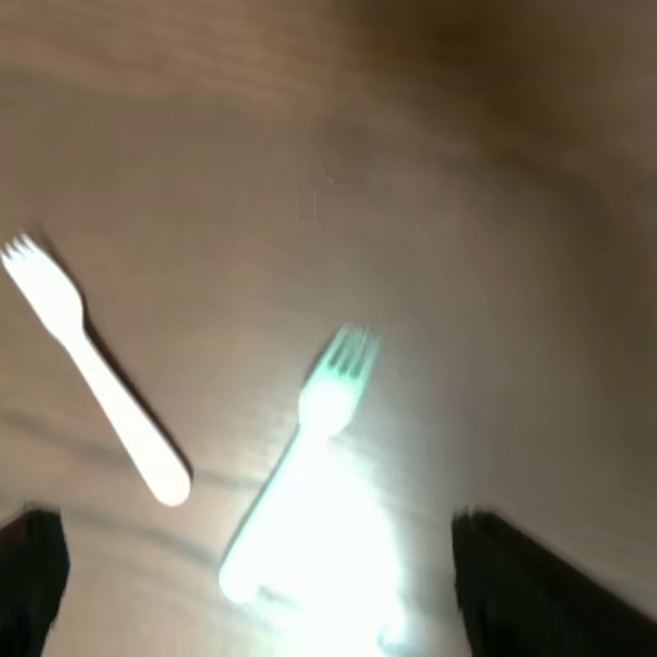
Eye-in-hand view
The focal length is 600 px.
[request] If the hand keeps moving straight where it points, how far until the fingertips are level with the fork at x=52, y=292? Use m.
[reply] 0.226
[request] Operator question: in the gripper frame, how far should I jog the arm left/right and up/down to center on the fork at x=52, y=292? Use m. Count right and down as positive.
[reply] [-0.108, 0.051]
